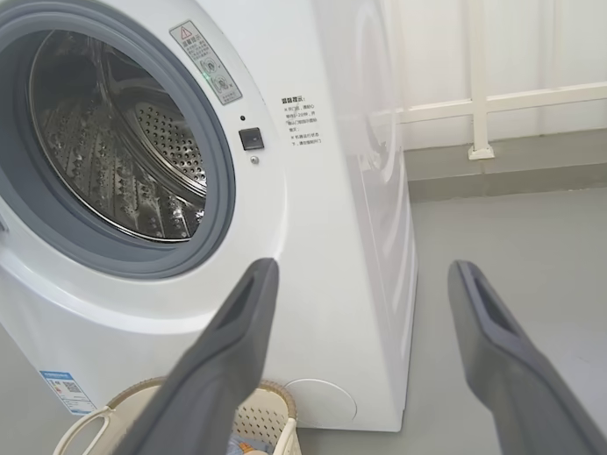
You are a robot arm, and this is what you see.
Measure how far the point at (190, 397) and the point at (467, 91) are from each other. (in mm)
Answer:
approximately 1245 mm
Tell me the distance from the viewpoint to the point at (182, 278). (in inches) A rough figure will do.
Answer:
approximately 22 in
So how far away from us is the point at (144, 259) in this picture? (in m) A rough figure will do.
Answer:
approximately 0.58 m
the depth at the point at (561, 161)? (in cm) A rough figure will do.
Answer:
approximately 109 cm
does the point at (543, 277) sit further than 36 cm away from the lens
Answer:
yes
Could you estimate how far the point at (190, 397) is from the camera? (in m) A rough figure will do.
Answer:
approximately 0.07 m
